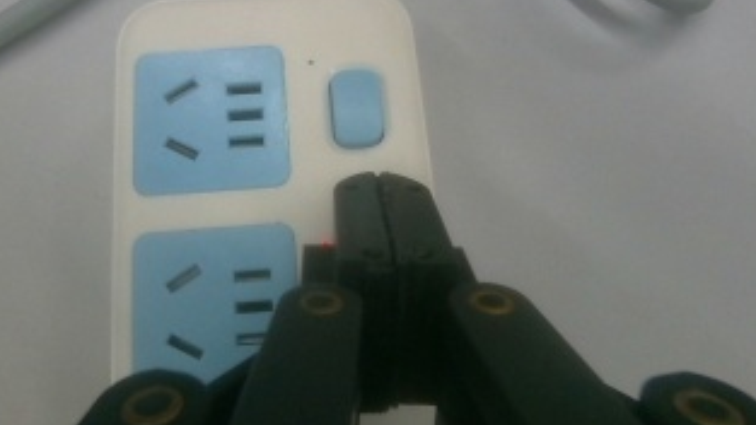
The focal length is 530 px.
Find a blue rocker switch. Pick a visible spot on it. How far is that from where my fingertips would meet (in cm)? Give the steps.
Where the fingertips would meet: at (371, 223), depth ≈ 11.2 cm
Blue rocker switch: at (358, 109), depth ≈ 11.7 cm
Forward = object depth - fingertip depth = 11.7 - 11.2 = 0.5 cm
Right of the fingertips ≈ -0.2 cm
Down from the fingertips ≈ -2.5 cm
Distance = √(forward² + right² + down²) = √(0.5² + (-0.2)² + (-2.5)²) = 2.6 cm
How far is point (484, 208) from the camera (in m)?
0.143
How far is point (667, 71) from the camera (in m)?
0.154
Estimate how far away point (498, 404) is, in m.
0.057
